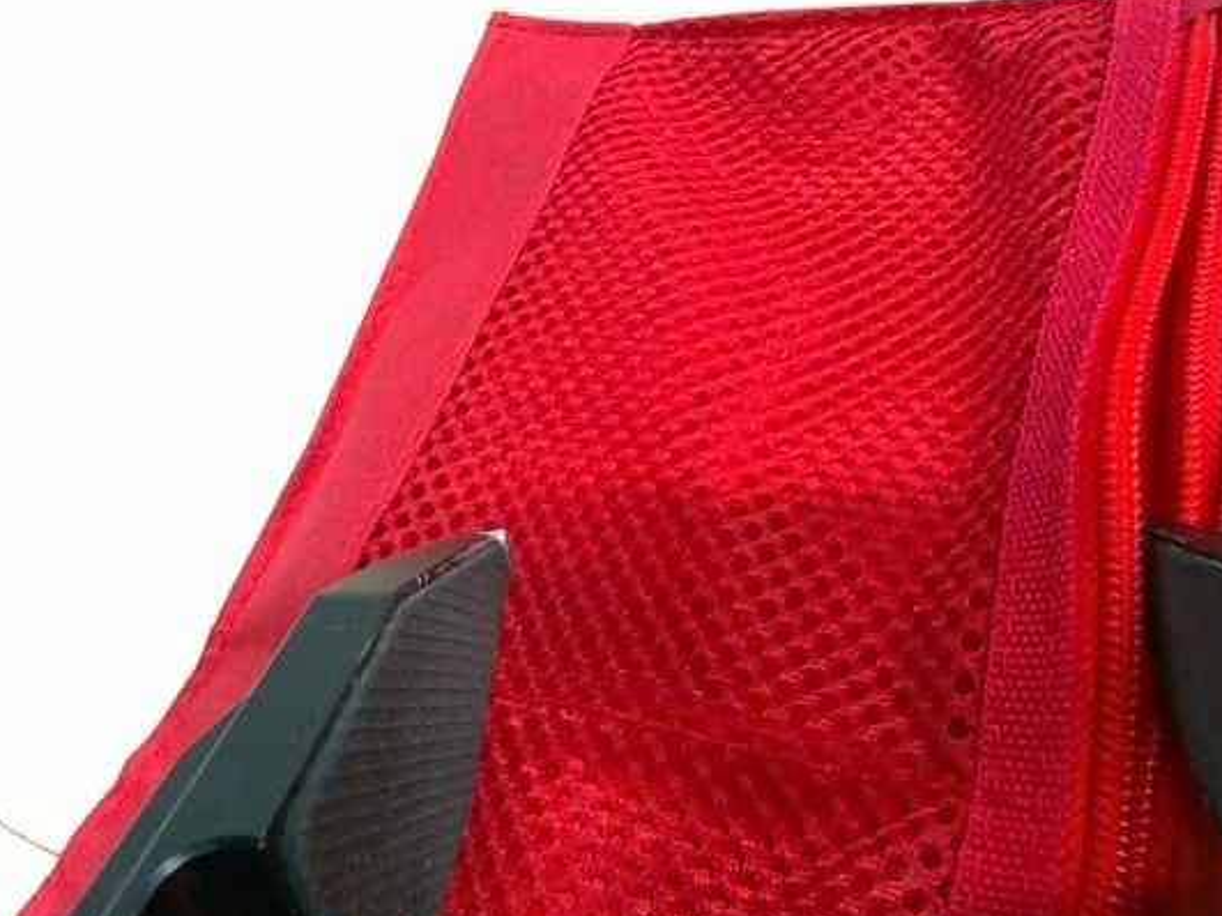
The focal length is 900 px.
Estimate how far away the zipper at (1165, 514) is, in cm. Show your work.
True size ≈ 1.3 cm
Edge pixels: (1080, 507), (1213, 518)
Apparent size = √((1213 - 1080)² + (518 - 507)²) = 133 px
Distance from the camera = focal length · true size / apparent size = 900 · 1.3 / 133 = 8.8 cm
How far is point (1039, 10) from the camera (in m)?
0.134
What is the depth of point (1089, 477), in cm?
9.6
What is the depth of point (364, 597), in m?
0.075
